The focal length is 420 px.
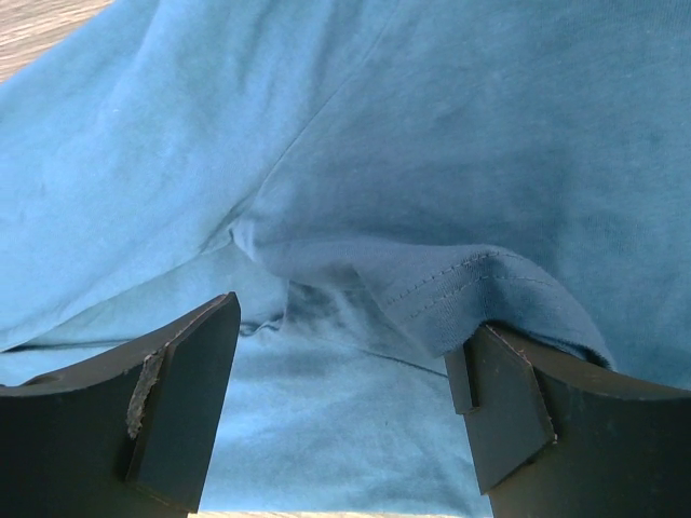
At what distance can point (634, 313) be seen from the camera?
0.445 feet

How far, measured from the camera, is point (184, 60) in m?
0.187

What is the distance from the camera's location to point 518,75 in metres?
0.141

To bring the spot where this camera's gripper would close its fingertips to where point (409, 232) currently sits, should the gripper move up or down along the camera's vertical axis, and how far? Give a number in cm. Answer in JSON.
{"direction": "up", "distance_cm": 2.8}

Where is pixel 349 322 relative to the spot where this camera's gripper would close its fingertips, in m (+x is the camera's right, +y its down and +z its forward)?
(0.004, 0.008, 0.022)

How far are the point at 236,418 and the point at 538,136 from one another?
7.02 inches

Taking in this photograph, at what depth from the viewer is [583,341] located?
0.388 feet

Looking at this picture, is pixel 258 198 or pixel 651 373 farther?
pixel 258 198

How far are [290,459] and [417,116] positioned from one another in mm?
159

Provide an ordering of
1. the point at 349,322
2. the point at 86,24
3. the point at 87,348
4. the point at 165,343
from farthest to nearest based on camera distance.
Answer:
the point at 87,348, the point at 86,24, the point at 349,322, the point at 165,343

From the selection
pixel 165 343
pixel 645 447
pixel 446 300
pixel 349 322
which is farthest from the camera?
pixel 349 322

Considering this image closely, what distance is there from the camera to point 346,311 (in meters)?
0.171

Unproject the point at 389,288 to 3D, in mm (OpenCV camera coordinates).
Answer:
(13, 10, 134)

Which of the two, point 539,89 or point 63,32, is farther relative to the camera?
point 63,32

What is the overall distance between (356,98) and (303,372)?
0.382 feet

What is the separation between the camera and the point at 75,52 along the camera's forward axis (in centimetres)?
20.9

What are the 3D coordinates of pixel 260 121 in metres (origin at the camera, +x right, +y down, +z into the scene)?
(-0.037, -0.058, 0.179)

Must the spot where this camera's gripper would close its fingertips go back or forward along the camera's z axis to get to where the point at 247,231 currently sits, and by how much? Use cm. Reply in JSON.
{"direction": "forward", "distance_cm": 3.0}

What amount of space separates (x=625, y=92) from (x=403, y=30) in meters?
0.076

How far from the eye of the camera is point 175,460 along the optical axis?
0.322 ft

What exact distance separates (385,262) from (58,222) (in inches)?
7.43

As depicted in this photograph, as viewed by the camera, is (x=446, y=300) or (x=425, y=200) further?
(x=425, y=200)

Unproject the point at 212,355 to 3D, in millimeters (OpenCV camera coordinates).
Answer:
(-39, 28, 122)

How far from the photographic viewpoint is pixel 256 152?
0.181m

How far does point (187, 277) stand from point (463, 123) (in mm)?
143

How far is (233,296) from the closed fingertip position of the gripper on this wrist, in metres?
0.037

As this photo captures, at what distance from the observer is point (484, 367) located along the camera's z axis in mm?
112
